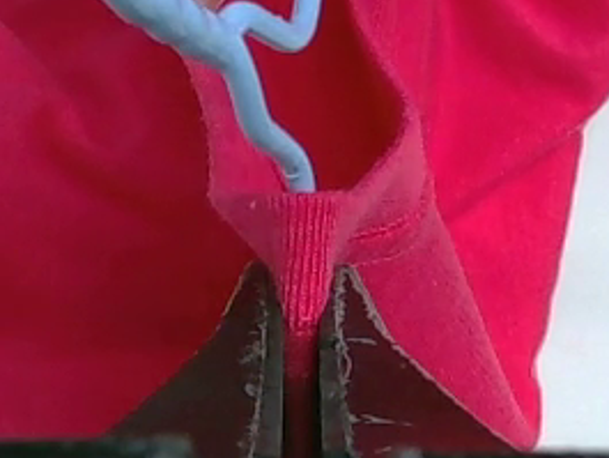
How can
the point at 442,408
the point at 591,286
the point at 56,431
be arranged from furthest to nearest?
the point at 591,286
the point at 56,431
the point at 442,408

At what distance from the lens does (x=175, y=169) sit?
0.248m

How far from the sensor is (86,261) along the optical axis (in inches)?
9.83

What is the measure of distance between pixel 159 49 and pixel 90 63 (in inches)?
0.76

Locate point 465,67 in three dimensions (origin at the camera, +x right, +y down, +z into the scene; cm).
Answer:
(4.6, -4.6, 25.3)

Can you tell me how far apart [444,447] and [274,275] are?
4.7 centimetres

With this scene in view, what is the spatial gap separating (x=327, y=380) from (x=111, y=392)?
0.152 m

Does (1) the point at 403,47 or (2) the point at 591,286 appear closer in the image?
(1) the point at 403,47

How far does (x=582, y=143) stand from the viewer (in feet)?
0.867

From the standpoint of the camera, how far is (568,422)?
0.269 meters

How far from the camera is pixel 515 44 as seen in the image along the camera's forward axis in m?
0.248

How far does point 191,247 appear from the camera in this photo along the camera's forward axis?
249mm

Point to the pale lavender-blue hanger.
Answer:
[148, 3]

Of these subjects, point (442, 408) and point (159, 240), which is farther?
point (159, 240)

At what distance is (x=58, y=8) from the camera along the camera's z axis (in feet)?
0.833

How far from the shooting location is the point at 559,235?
261 millimetres

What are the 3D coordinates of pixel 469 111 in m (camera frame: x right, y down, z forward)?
(0.047, -0.033, 0.252)

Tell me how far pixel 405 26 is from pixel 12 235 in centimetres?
12.0
